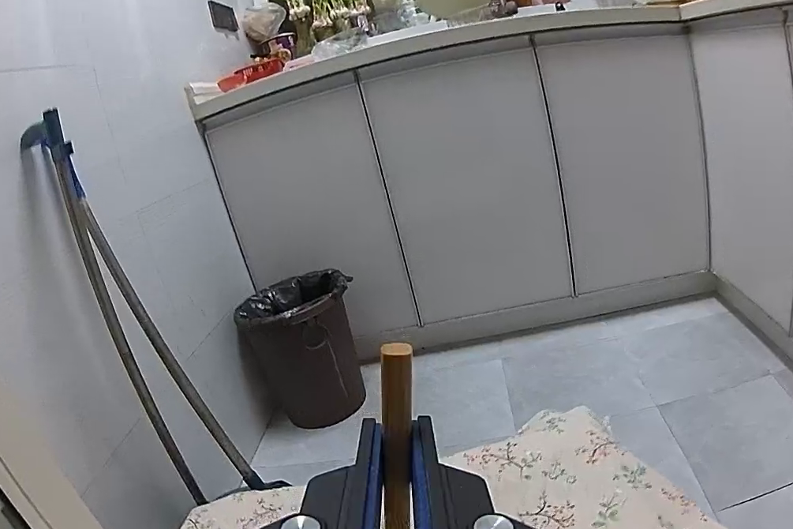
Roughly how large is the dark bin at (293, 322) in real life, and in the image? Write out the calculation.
Physical size: about 36.4 cm
Opposite edges: (290, 278), (309, 428)
Apparent size = sqrt((309 - 290)^2 + (428 - 278)^2) = 151 px
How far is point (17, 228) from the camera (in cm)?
50.6
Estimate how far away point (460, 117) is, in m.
1.025
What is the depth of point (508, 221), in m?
1.122
